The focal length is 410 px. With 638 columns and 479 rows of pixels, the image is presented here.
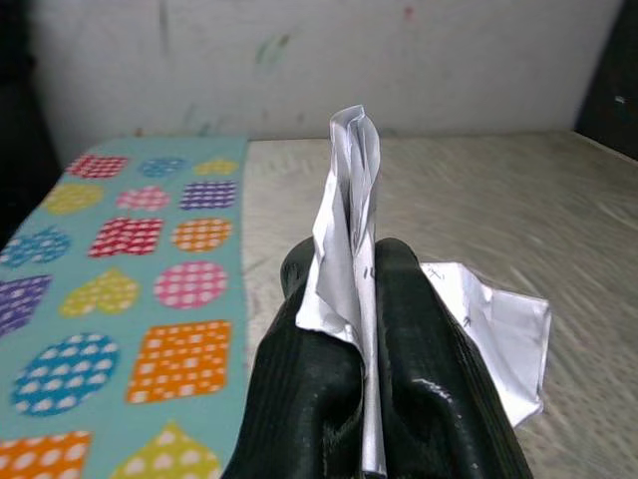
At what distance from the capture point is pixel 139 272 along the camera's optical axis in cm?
76.1

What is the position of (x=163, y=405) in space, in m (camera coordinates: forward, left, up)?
(0.539, 0.203, -0.223)

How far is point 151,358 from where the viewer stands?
0.603 meters

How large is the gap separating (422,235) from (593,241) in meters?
0.375

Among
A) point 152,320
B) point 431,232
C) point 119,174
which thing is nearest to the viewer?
point 152,320

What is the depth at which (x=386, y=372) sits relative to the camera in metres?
0.063

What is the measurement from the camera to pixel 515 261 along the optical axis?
0.815 meters

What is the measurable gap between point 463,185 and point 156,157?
863 millimetres

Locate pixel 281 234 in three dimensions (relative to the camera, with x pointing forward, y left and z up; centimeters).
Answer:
(88.5, 7.8, 0.5)

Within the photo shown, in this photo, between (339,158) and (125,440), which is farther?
(125,440)

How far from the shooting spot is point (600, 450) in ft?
1.626

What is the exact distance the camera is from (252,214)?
3.106 feet

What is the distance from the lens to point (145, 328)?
0.651 meters

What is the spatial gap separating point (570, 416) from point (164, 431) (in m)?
0.522

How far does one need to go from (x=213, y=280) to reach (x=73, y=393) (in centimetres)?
27.5

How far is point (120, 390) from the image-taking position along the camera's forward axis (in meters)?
0.556

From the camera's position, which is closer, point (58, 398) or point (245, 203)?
point (58, 398)

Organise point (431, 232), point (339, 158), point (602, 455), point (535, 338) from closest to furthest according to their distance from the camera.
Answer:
point (339, 158), point (535, 338), point (602, 455), point (431, 232)

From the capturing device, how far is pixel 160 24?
3.802ft

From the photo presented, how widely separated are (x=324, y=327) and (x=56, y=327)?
0.730m

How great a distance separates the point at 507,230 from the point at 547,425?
0.485 meters

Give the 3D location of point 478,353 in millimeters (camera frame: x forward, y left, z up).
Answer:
(68, -27, -19)

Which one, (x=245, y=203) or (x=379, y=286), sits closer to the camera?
(x=379, y=286)
